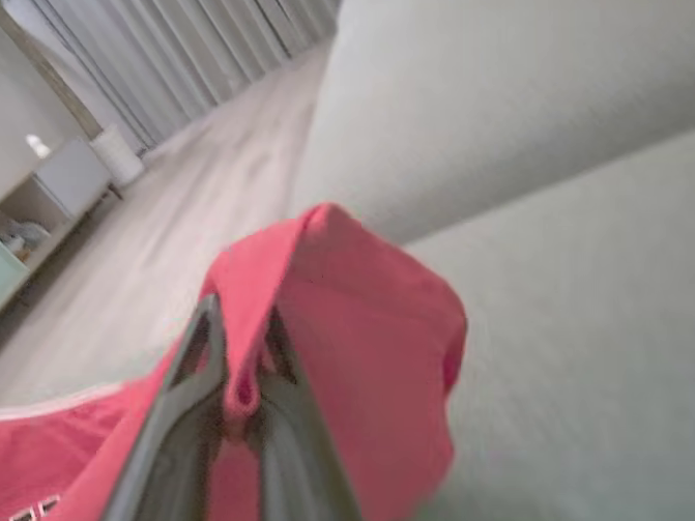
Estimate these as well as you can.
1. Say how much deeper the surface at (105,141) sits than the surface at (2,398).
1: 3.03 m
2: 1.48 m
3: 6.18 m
2
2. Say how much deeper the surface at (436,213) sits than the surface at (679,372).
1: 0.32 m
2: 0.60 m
1
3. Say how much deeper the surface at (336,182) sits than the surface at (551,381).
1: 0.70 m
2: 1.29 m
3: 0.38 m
3
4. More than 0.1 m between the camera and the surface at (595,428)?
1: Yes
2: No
1
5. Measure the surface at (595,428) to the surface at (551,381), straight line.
0.03 m.
